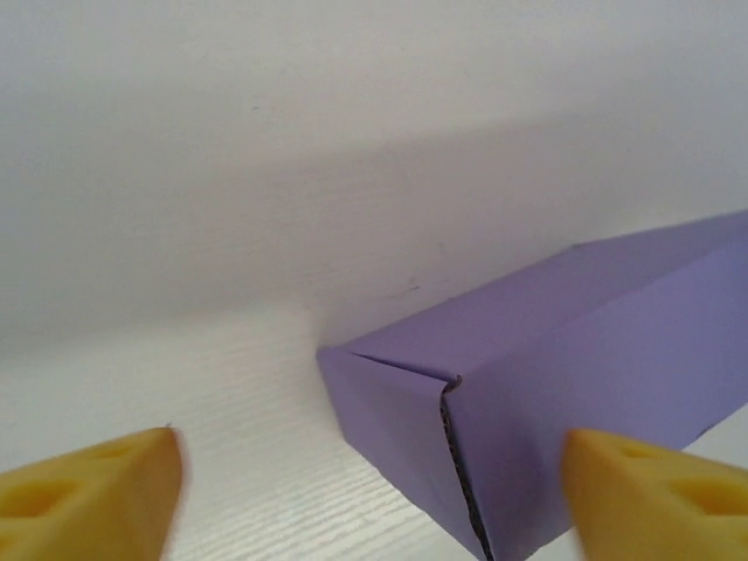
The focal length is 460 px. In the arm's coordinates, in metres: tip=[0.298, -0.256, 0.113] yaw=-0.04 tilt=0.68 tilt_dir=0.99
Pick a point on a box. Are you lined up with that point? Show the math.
Box: at (561, 362)
Where the gripper would land if lowered straight down: (287, 392)
Offset right in the image ≈ 0.040 m
Offset up in the image ≈ 0.018 m
Image right, in the arm's axes = (cos(yaw), sin(yaw)) = (cos(-0.04), sin(-0.04)) = (0.999, -0.040)
Image up, in the arm's axes = (-sin(yaw), cos(yaw)) = (0.040, 0.999)
Move = offset right × image right + offset up × image up = 0.040 × (0.999, -0.040) + 0.018 × (0.040, 0.999) = (0.041, 0.016) m
Target = tip + move = (0.298, -0.256) + (0.041, 0.016) = (0.339, -0.240) m
Length of the move = √(0.041² + 0.016²) = 0.044 m
Lined up (within 0.02 m)? 0.044 ≥ 0.02, so no
